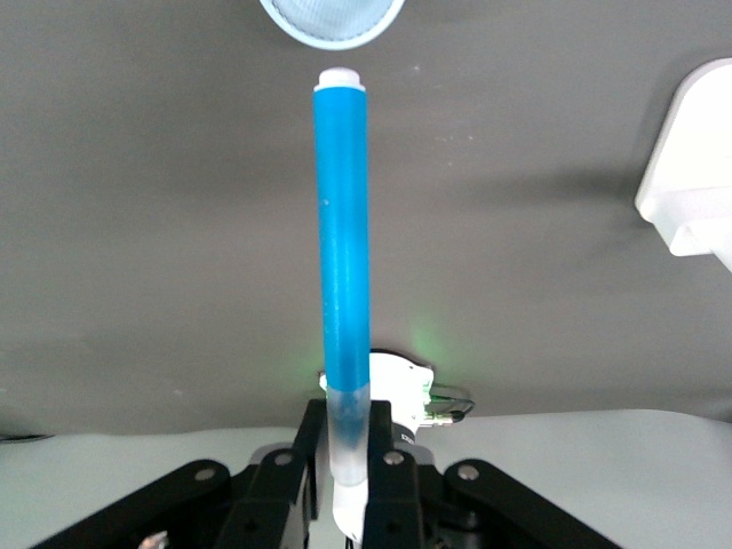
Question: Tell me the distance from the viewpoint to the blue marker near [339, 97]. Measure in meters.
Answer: Approx. 0.117 m

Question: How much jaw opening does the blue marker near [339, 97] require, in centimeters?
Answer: Approx. 1.4 cm

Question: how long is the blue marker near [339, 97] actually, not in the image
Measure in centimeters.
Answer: Approx. 13.8 cm

